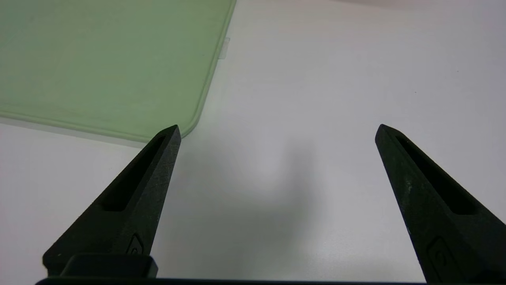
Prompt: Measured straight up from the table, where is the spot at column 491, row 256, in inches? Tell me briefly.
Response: Its height is 5.6 inches.

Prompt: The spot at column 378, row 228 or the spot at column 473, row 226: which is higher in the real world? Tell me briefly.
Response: The spot at column 473, row 226 is higher.

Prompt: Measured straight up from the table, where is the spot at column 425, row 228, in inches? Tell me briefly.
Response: Its height is 4.9 inches.

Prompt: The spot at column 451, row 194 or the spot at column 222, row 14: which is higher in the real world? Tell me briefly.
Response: It's the spot at column 451, row 194.

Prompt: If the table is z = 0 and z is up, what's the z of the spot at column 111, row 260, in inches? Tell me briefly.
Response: It's 5.8 inches up.

